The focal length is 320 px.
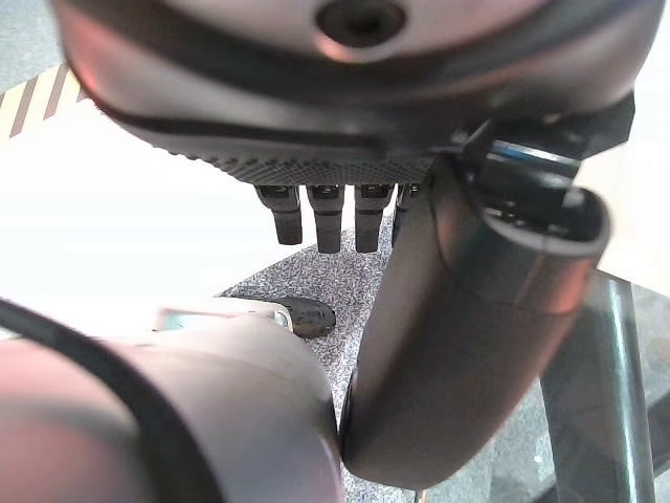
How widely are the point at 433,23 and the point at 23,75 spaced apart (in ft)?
3.021

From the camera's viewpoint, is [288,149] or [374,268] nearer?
[288,149]

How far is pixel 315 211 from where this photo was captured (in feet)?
0.495

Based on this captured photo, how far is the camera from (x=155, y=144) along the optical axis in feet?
0.211

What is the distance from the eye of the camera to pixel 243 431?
87mm

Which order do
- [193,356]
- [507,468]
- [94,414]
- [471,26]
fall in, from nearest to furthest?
[471,26]
[94,414]
[193,356]
[507,468]

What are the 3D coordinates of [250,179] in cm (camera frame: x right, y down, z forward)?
(-2.8, -2.4, 8.9)

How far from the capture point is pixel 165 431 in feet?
0.234

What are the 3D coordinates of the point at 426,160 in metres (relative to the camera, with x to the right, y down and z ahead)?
(0.017, -0.023, 0.072)

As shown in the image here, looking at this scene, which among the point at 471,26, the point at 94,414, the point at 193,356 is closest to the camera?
the point at 471,26

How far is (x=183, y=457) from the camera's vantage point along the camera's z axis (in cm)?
7.0

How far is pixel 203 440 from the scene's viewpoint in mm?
75

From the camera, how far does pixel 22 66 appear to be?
0.600m

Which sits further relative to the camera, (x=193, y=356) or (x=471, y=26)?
(x=193, y=356)

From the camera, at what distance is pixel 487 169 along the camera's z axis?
6.2 centimetres

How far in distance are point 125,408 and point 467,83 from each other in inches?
3.74

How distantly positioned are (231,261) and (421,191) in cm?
55.8

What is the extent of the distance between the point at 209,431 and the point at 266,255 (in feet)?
1.747

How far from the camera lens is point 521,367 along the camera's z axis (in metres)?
0.077

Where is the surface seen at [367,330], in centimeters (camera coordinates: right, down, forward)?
(0.6, 2.3, 10.7)

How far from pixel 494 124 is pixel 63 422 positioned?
0.101 m

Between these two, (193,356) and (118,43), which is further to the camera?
(193,356)

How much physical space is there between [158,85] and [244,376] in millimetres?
90
